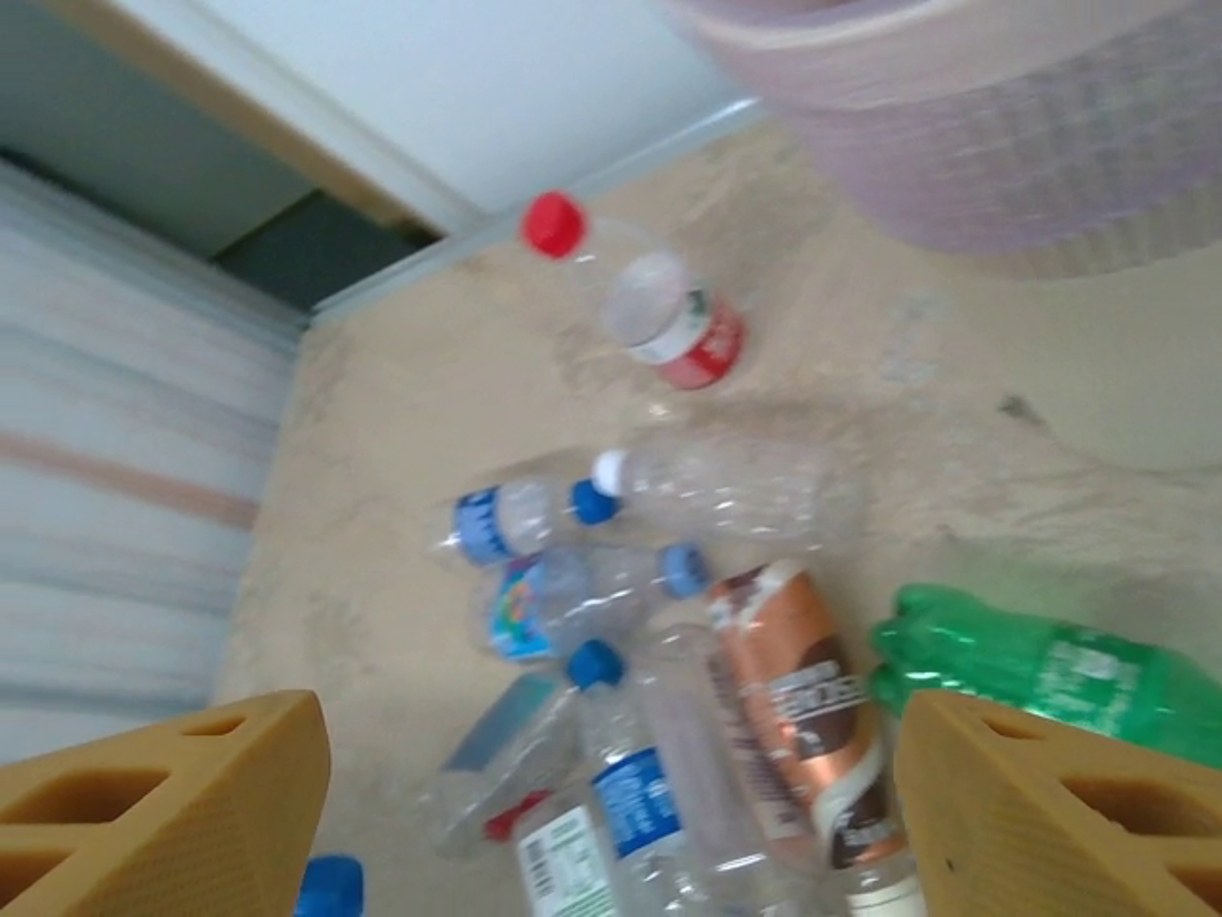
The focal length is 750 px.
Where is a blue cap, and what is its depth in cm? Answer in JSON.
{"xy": [596, 663], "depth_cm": 43.2}
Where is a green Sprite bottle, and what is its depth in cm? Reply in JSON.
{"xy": [1079, 677], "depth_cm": 27.1}
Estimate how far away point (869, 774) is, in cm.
33.1
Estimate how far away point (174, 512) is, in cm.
85.1
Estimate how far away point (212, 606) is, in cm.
86.8
